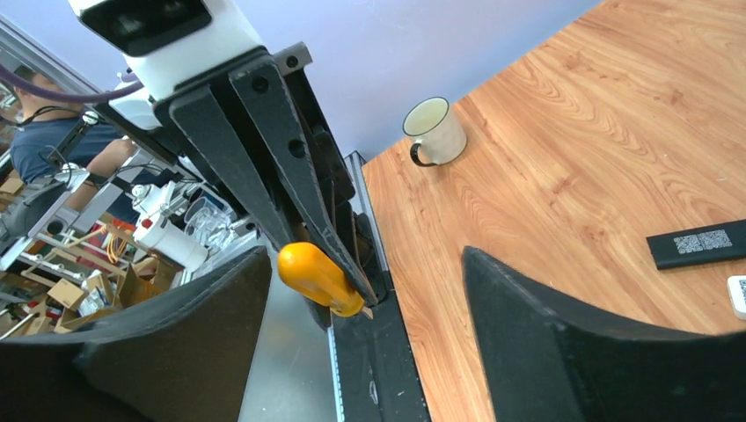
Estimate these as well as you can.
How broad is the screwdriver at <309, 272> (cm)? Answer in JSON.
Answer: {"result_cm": 1.8}
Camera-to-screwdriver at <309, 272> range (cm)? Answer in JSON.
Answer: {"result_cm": 15.7}
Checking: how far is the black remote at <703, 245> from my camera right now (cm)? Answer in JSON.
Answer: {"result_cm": 37.1}
